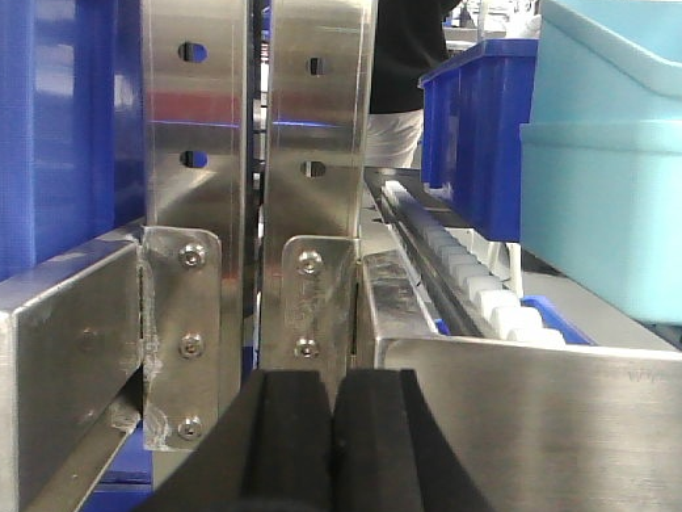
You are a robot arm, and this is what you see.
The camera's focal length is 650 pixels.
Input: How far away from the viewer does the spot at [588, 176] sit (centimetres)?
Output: ~36.1 cm
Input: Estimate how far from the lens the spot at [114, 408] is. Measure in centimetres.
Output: ~34.8 cm
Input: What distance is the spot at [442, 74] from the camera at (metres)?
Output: ~0.757 m
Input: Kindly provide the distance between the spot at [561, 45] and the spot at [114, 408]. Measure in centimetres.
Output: ~34.7 cm
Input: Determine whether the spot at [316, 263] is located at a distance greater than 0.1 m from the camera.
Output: Yes
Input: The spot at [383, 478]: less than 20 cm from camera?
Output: Yes
